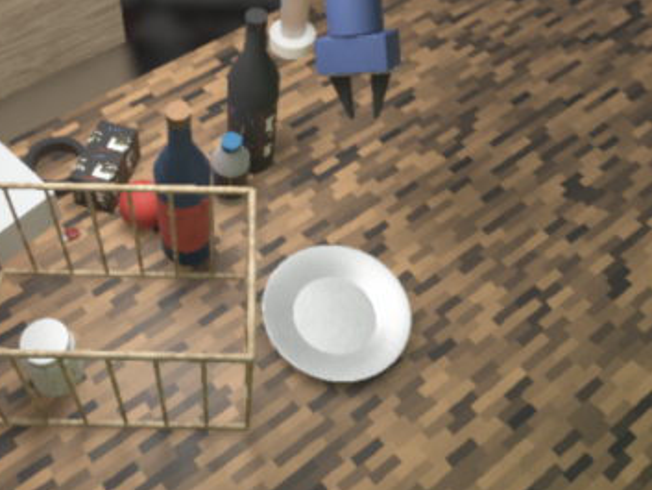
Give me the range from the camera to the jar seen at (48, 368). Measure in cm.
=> 90.9 centimetres.
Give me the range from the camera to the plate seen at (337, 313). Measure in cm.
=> 108.7 centimetres.
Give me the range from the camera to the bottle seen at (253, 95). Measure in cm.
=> 104.1 centimetres.
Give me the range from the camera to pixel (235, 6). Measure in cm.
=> 268.6 centimetres.
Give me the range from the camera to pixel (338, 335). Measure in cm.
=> 107.0 centimetres.
